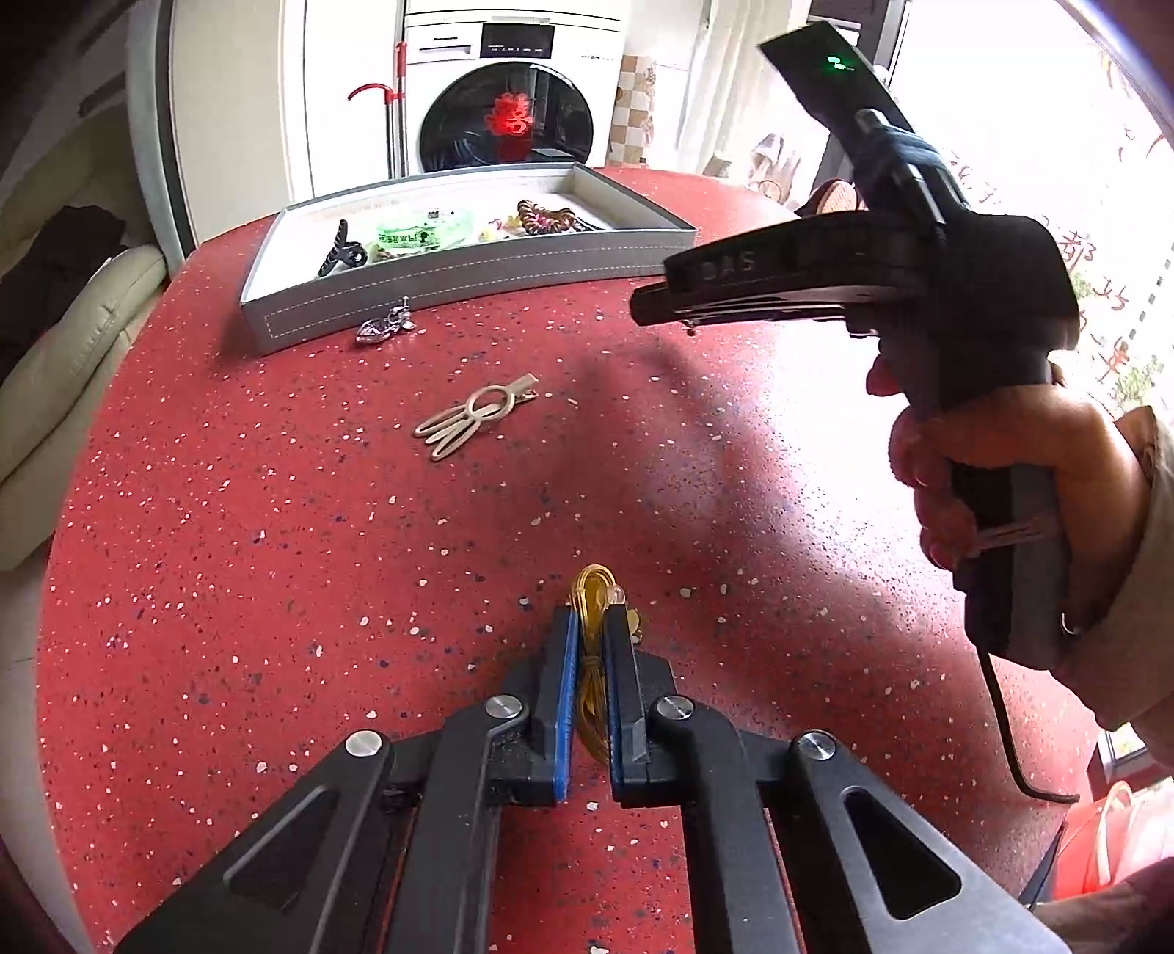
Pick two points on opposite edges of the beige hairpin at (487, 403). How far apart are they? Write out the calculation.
True size: about 5.3 cm
Edge pixels: (427, 445), (531, 373)
Size in the image = sqrt((531 - 427)^2 + (445 - 373)^2) = 126 px
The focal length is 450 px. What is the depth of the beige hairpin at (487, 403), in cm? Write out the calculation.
Distance = focal length * true size / size in the image = 450 * 5.3 / 126 = 18.9 cm
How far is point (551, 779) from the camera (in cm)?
6.1
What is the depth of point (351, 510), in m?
0.15
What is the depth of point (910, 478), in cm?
12.2
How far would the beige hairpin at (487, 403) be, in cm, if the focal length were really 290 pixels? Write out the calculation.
Distance = focal length * true size / size in the image = 290 * 5.3 / 126 = 12.2 cm
